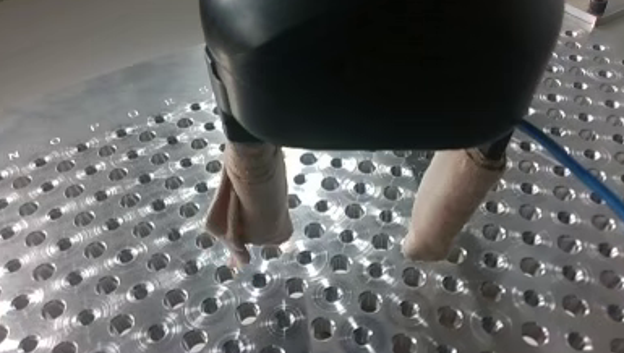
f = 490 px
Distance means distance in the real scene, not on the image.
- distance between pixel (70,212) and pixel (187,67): 12 cm
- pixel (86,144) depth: 25 cm
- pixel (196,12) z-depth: 35 cm
